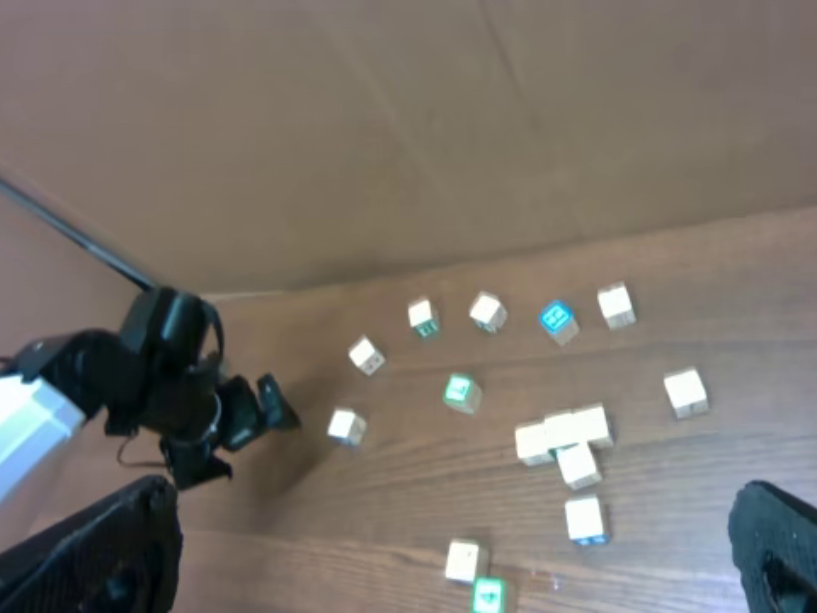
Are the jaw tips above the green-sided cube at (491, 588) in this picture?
Yes.
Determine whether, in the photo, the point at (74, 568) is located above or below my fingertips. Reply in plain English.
The point at (74, 568) appears below the fingertips in the photo.
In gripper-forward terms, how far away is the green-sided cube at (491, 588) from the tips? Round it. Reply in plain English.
Roughly 27 centimetres.
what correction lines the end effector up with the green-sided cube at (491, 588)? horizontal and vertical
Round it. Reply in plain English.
That's 2 centimetres to the right and 36 centimetres down.
